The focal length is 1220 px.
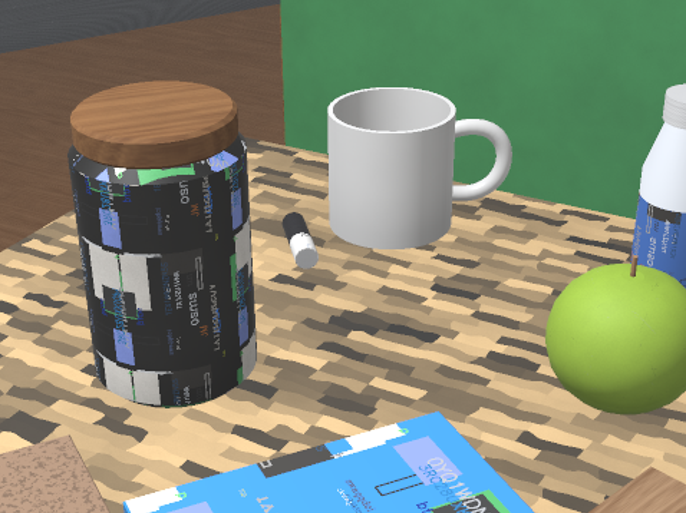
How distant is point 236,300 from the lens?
588 mm

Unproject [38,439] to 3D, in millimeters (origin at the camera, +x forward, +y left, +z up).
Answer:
(579, 146, -88)

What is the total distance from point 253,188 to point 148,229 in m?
0.286

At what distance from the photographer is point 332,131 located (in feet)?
2.427

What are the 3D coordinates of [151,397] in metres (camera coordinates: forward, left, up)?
(0.592, 0.094, -0.069)

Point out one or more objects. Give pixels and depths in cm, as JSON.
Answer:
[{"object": "mug", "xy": [401, 168], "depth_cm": 72.5}, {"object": "battery", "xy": [300, 241], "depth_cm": 73.0}, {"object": "jar", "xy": [165, 241], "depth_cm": 55.2}]

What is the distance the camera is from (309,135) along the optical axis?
1.041m

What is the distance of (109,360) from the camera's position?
594 mm

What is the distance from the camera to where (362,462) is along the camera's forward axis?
444 mm

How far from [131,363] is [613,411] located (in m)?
0.232

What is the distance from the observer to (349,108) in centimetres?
77.5

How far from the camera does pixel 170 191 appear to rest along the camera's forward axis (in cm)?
54.1

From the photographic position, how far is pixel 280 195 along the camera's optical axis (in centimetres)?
82.1
